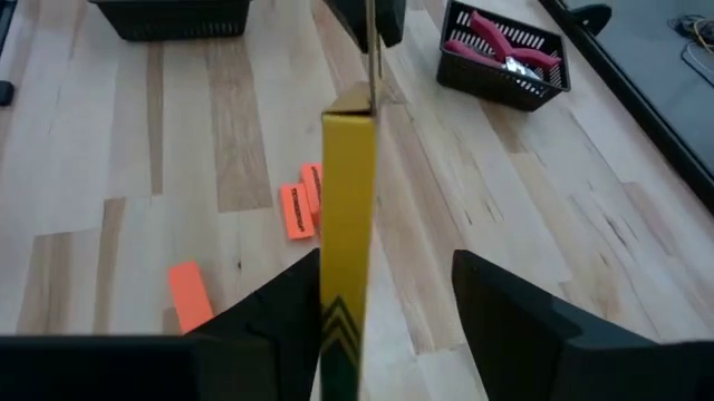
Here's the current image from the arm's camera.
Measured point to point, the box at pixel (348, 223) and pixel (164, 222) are 0.276 m apart.
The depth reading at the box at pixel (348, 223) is 0.065 m.
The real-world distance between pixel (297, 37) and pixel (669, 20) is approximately 3.626 m.
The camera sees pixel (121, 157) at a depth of 0.316 m.
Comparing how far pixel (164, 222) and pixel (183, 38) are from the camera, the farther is pixel (183, 38).
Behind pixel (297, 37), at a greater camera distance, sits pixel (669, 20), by 2.350 m.
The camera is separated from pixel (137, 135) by 0.330 m.
